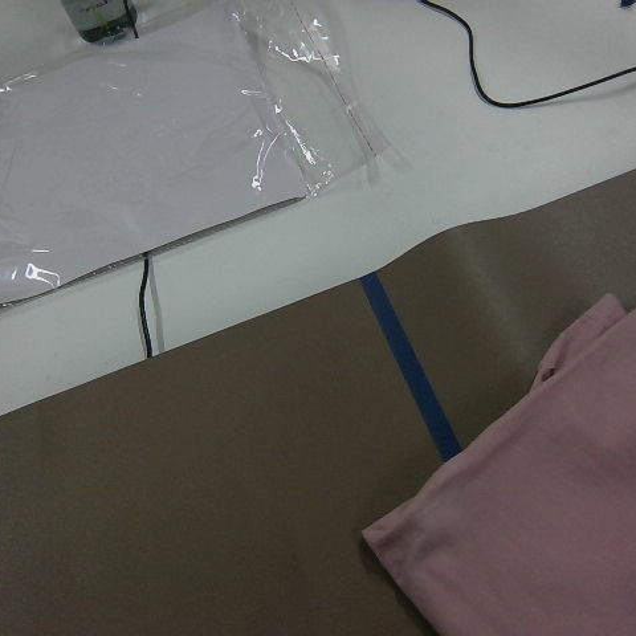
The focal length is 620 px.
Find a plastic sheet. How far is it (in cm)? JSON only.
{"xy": [93, 162], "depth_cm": 57.0}
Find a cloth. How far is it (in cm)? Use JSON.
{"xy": [596, 513], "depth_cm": 25.9}
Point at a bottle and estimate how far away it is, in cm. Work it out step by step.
Position in the image: (98, 20)
Endpoints: (72, 21), (134, 21)
Apparent span = 134 - 72 = 62 px
Physical span ≈ 6.6 cm
Depth = focal length × physical span / apparent span = 620 × 6.6 / 62 = 66.0 cm
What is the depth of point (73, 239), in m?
0.530
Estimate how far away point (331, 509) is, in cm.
27.9
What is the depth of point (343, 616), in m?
0.256
